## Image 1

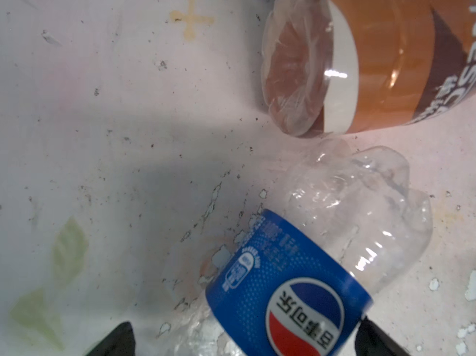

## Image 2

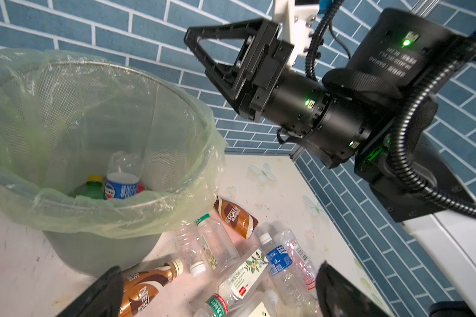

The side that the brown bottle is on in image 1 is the right.
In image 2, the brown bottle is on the left.
